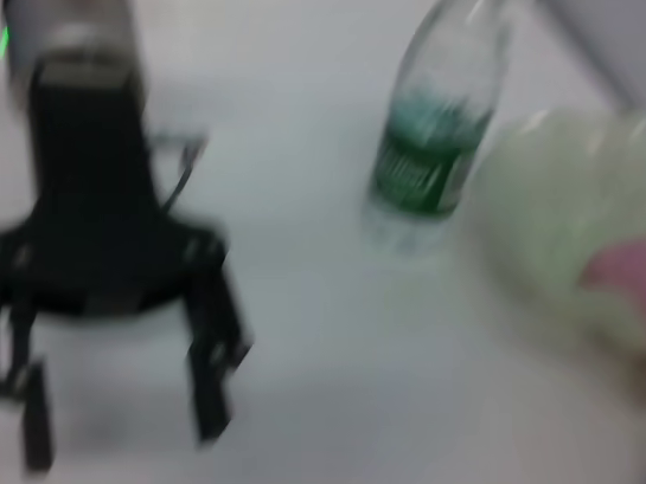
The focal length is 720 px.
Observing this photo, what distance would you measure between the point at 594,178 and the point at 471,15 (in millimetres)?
196

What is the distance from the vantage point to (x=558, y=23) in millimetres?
796

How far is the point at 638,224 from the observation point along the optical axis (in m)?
0.513

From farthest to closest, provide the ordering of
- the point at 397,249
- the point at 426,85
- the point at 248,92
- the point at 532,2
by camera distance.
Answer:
the point at 532,2 → the point at 248,92 → the point at 397,249 → the point at 426,85

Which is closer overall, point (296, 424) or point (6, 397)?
point (6, 397)

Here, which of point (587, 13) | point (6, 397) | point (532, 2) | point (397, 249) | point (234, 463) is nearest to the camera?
point (6, 397)

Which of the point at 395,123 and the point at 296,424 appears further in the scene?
the point at 395,123

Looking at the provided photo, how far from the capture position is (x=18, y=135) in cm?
49.0

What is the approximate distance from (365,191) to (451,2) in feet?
0.524

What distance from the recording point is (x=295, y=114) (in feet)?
1.872

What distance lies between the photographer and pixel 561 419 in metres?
0.383

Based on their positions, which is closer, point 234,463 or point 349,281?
point 234,463

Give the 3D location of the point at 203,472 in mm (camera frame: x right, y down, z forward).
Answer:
(-54, 104, 324)

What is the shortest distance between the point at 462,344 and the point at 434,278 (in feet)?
0.178

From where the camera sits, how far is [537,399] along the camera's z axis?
39.1 cm

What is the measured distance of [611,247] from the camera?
442mm

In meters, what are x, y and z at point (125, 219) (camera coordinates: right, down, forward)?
(-0.077, -0.009, 0.277)

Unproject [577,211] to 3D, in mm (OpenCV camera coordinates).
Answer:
(180, -22, 515)

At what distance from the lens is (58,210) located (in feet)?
0.896

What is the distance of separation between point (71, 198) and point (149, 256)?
41 millimetres

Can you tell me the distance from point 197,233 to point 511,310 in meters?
0.233

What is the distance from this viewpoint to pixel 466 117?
40.1cm

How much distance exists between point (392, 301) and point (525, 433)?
105 millimetres
